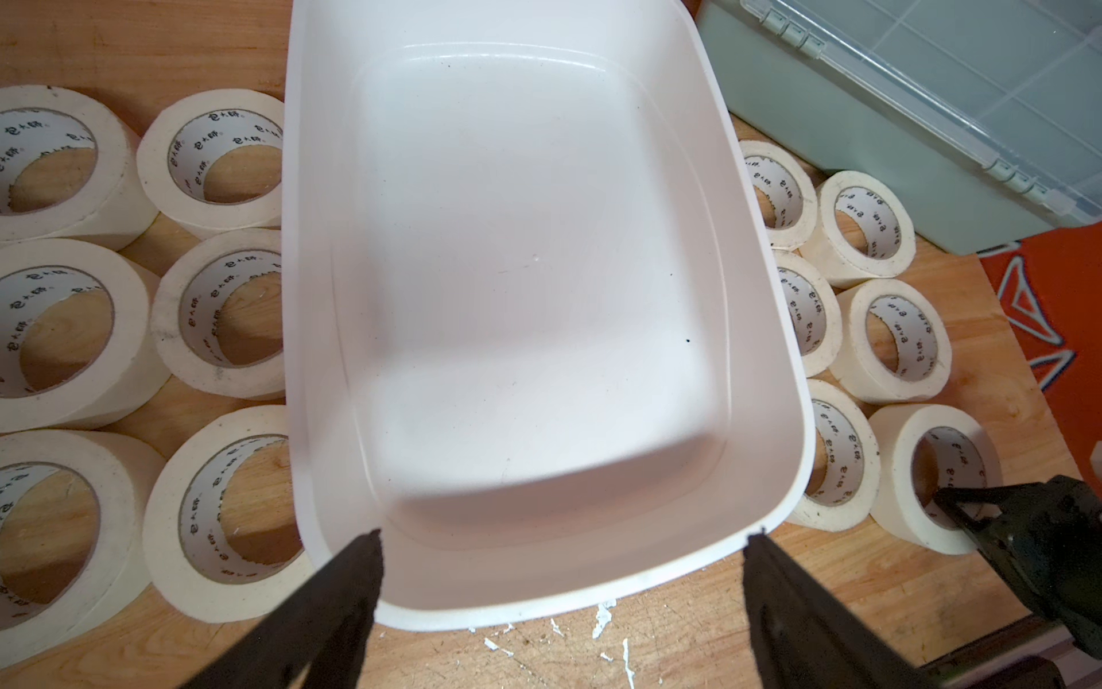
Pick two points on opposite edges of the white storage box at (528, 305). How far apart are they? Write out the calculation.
Actual size: about 33.1 cm
Edges: (284, 319), (779, 292)
Size in pixels = sqrt((779 - 284)^2 + (319 - 292)^2) = 496 px
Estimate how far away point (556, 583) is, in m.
0.22
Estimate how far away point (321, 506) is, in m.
0.20
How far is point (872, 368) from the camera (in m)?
0.35
